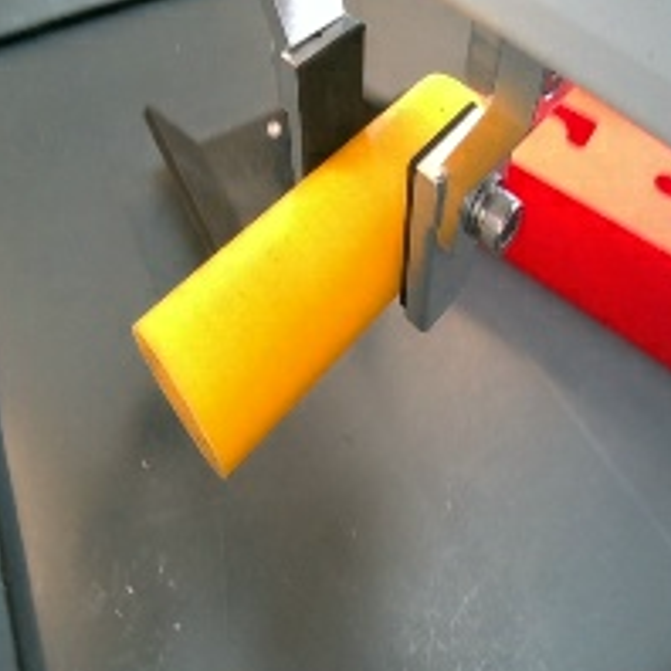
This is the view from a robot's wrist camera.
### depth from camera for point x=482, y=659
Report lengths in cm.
The estimated depth of point x=482, y=659 from the camera is 20.4 cm.

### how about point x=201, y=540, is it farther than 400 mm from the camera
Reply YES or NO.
NO

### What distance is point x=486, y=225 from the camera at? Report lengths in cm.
Point x=486, y=225 has a depth from the camera of 12.2 cm.

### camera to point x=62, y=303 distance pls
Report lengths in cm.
Point x=62, y=303 has a depth from the camera of 29.5 cm.

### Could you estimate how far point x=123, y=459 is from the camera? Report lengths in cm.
Point x=123, y=459 lies at roughly 24.8 cm from the camera.

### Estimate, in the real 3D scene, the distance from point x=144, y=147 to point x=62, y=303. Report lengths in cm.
Going straight from point x=144, y=147 to point x=62, y=303 covers 10.8 cm.

